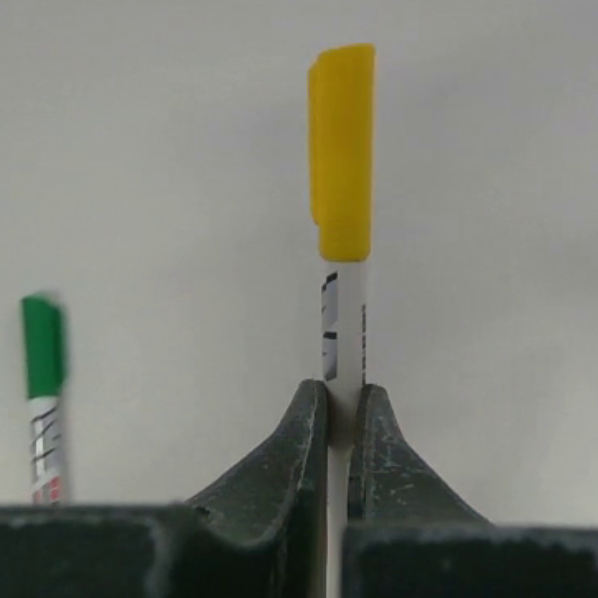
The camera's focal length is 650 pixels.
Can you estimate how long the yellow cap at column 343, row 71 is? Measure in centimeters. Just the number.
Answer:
4.1
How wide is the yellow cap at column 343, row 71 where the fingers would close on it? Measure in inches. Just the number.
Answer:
0.5
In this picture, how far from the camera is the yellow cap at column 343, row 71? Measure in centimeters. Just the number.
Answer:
12.2
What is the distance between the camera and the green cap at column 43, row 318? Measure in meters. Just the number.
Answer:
0.256
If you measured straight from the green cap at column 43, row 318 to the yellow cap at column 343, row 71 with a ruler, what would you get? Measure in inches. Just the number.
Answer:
7.5
